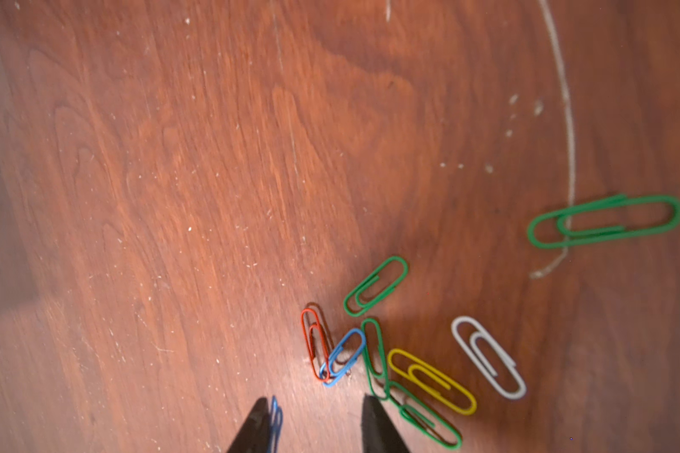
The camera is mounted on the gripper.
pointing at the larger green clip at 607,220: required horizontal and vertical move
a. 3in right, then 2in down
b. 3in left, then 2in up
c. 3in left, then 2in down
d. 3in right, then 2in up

d

